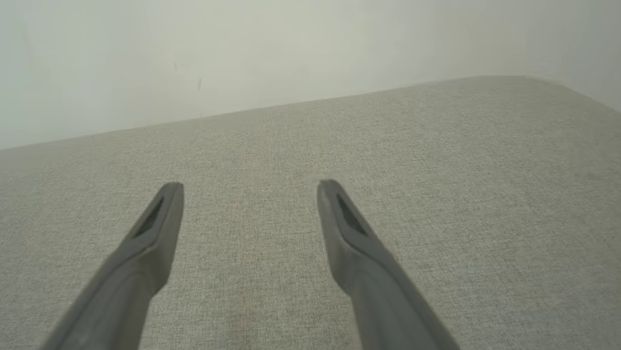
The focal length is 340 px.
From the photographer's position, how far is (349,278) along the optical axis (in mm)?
85

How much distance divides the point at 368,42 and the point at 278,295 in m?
0.494

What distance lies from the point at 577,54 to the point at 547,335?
2.067 feet

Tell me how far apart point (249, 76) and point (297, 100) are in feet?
0.315

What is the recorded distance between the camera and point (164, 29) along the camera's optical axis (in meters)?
0.530

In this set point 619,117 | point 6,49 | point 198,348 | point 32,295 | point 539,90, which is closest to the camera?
point 198,348

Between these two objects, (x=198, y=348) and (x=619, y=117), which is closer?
(x=198, y=348)

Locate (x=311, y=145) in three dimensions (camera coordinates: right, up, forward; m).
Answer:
(0.000, 0.028, 0.327)

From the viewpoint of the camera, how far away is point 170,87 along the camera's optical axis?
578 millimetres

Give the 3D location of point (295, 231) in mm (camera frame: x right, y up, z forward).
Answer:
(-10, -39, 233)

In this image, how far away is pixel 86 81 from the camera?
1.816ft

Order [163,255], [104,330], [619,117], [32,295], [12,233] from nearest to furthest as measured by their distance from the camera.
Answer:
[104,330] → [163,255] → [32,295] → [12,233] → [619,117]

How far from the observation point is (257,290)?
0.646 ft

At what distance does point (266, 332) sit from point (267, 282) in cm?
3.1

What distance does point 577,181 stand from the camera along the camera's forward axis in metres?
0.266

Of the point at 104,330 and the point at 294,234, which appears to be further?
the point at 294,234

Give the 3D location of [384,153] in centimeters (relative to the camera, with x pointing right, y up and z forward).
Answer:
(6.4, 1.9, 30.7)

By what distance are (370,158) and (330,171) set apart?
3.9 centimetres

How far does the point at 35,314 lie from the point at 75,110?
51.7 cm

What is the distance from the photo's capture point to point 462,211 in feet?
0.797

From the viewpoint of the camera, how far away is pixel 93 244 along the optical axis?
0.232 meters

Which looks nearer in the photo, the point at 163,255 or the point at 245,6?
the point at 163,255

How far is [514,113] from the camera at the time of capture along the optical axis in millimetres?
366
